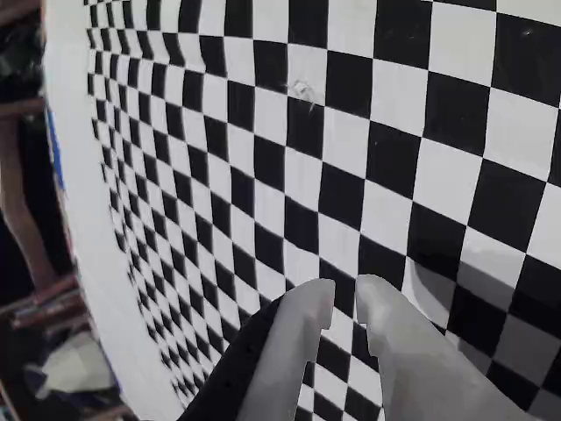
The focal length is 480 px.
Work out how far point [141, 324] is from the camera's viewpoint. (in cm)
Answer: 42.9 cm
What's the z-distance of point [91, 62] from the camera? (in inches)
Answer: 13.3 in
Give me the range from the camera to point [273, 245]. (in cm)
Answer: 20.7 cm
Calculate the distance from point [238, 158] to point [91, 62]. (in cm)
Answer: 22.1 cm
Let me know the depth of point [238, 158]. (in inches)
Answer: 8.2 in
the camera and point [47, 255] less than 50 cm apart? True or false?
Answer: False
